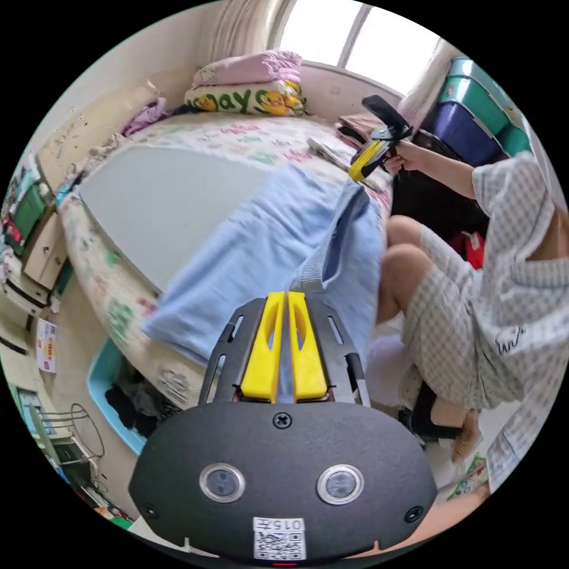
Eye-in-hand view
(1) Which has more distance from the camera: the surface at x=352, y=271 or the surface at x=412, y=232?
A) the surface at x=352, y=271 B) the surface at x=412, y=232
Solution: B) the surface at x=412, y=232
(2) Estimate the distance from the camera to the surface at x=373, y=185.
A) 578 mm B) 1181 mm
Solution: A) 578 mm
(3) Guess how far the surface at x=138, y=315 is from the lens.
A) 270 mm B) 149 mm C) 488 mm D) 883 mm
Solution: A) 270 mm
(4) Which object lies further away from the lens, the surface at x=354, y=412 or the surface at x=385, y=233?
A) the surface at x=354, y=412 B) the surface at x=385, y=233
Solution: B) the surface at x=385, y=233
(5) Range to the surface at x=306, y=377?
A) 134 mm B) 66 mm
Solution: B) 66 mm
